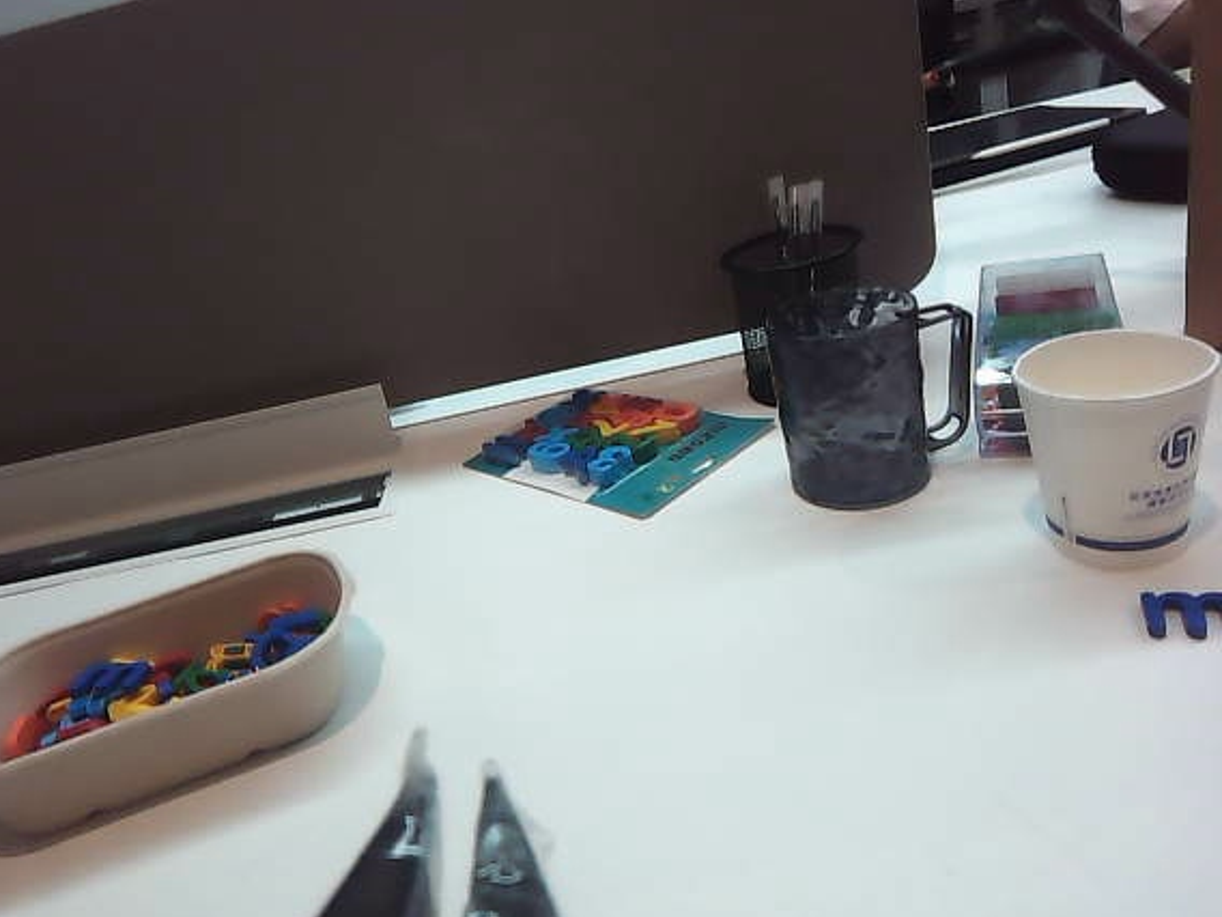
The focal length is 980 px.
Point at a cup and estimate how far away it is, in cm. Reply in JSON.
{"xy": [842, 345], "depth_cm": 48.0}
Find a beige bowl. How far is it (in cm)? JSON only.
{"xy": [125, 760], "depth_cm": 41.1}
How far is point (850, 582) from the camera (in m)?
0.456
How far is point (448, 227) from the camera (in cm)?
70.8
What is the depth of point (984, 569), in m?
0.441
